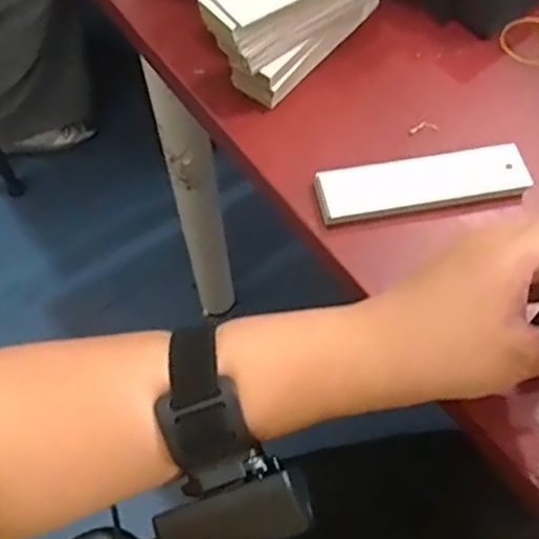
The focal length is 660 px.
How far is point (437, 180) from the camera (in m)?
0.386
